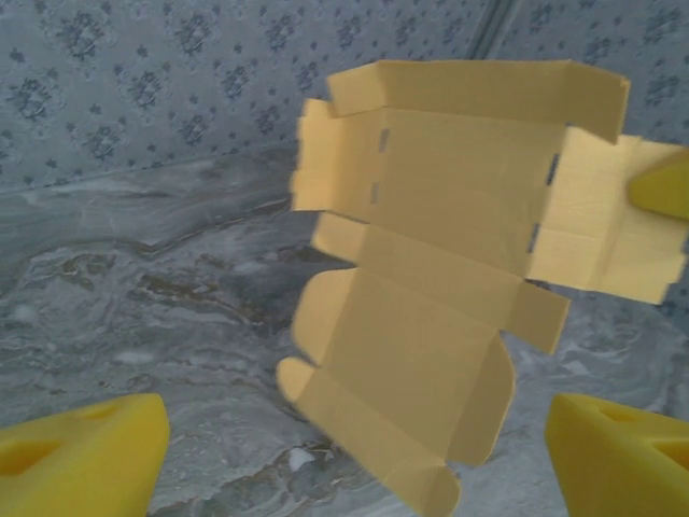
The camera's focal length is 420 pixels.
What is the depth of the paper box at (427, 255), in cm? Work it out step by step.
Physical span ~ 32.6 cm
Edge pixels: (289, 397), (608, 73)
Span in pixels = sqrt((608 - 289)**2 + (397 - 73)**2) = 455 px
Distance from the camera = focal length * physical span / span in pixels = 420 * 32.6 / 455 = 30.1 cm
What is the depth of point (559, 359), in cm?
52.8
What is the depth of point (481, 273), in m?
0.288
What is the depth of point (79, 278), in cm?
43.0
